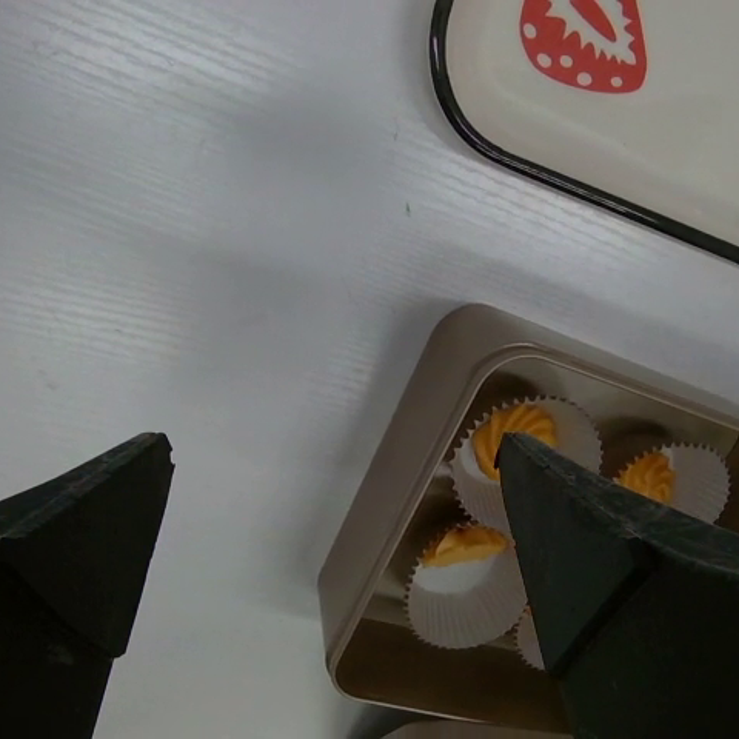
Prompt: whats the distance to the tray @ x=699, y=127 from the gripper fingers
Report lengths in inches.
Response: 8.6 inches

Prompt: How far off is the square tan box @ x=484, y=354 from whoever took this picture? Report lengths in inches.
Response: 9.1 inches

Prompt: how much distance between gripper fingers and the frilly white paper cup @ x=481, y=496
Report lengths in inches.
Response: 6.3 inches

